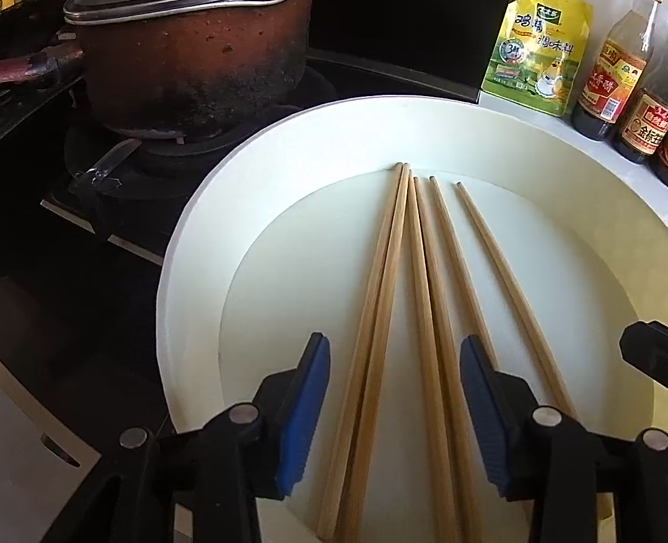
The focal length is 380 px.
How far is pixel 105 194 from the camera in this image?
21.0 centimetres

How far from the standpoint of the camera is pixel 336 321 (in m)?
0.193

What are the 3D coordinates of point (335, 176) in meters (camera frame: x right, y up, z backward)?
(0.000, 0.064, -0.253)

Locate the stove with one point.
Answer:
(25,204)

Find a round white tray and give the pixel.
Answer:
(192, 229)

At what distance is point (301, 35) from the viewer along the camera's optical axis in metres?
0.228

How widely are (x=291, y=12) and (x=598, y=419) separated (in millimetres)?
303

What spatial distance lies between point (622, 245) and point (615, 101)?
0.284 metres

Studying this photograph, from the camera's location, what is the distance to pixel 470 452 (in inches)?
5.86

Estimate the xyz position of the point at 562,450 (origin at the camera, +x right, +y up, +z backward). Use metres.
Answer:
(0.044, -0.037, -0.059)

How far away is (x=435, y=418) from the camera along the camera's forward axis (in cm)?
15.9

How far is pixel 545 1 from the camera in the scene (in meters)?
0.348

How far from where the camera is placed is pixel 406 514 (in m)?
0.134

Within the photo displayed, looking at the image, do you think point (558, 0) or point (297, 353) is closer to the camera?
point (297, 353)

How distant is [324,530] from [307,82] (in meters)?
0.309

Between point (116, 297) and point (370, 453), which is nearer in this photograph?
point (370, 453)

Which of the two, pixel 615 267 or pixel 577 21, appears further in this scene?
pixel 577 21

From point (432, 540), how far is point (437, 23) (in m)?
0.489

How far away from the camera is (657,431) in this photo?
0.056m
